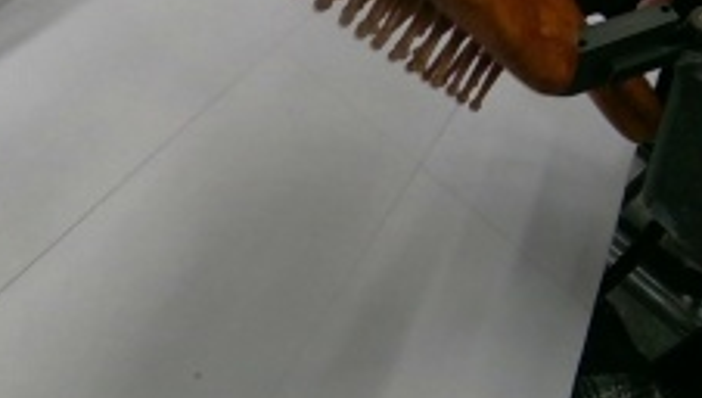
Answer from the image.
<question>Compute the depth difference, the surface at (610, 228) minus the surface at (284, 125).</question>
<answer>8.4cm, approximately.</answer>
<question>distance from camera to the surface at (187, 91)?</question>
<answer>I'd say 28.8cm.</answer>
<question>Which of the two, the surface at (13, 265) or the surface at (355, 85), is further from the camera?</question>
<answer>My answer is the surface at (355, 85).</answer>
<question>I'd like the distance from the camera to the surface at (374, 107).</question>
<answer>34.2cm or so.</answer>
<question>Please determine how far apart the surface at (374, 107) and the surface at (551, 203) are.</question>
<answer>Estimated: 11.0cm.</answer>
